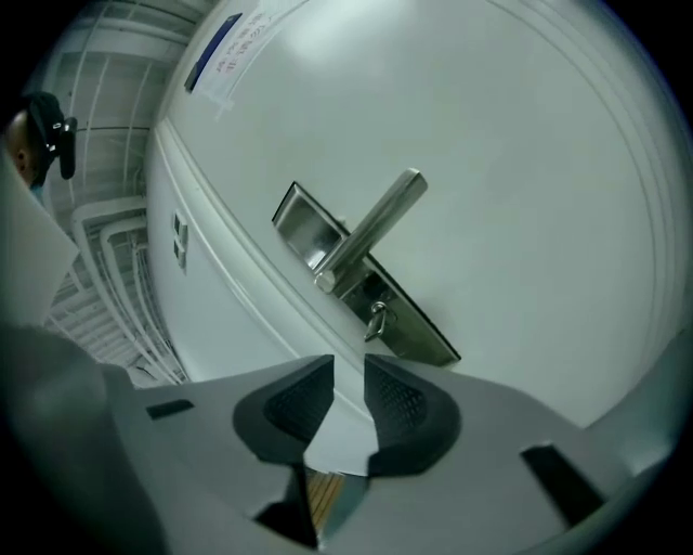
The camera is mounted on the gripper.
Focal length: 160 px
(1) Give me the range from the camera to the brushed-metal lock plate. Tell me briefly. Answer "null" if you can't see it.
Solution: Close to 19 cm.
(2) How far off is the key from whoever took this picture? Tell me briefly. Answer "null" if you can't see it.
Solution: Roughly 20 cm.
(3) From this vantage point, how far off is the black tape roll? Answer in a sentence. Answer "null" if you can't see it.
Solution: null
